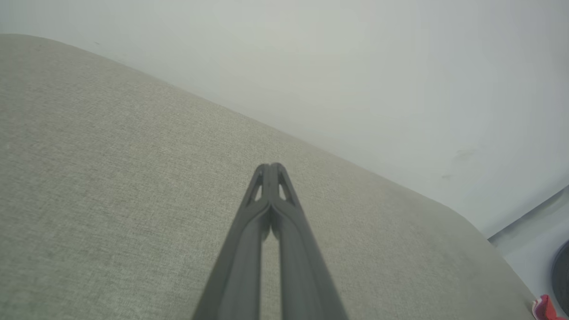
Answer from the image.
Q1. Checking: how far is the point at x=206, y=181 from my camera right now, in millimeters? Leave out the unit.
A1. 248

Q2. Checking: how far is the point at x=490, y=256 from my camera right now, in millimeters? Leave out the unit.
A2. 470

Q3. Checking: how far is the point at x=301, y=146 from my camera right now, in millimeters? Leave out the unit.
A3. 428

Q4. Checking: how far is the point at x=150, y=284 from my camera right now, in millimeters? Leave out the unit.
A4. 156

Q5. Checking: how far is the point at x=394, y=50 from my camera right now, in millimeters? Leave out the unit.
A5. 563

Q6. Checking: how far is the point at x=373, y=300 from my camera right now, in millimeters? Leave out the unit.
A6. 238

